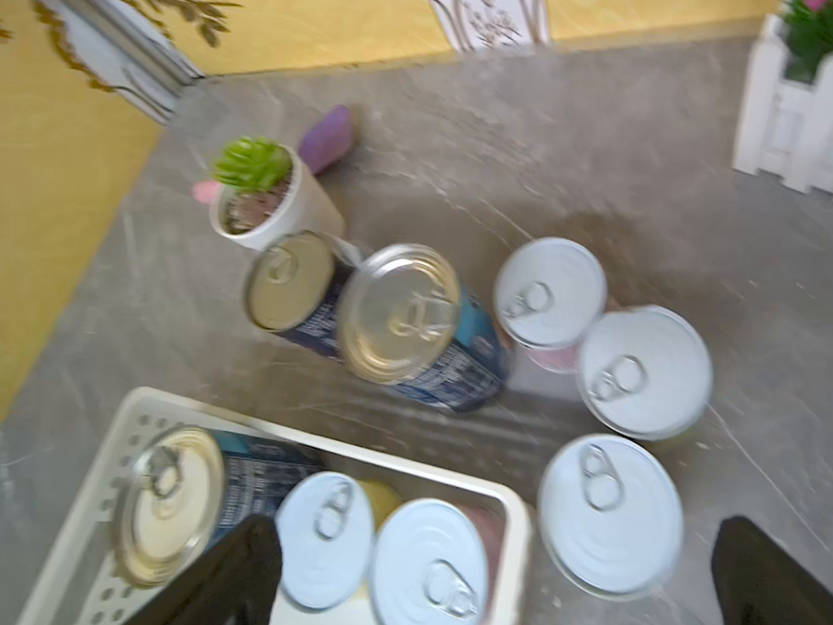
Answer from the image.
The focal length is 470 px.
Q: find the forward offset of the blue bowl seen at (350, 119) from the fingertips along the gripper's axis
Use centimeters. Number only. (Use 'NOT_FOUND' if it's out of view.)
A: NOT_FOUND
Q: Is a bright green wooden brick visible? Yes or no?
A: no
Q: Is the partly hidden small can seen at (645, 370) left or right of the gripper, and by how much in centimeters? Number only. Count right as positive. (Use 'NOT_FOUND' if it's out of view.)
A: +9.3
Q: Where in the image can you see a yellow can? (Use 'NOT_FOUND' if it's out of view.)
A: (610, 513)
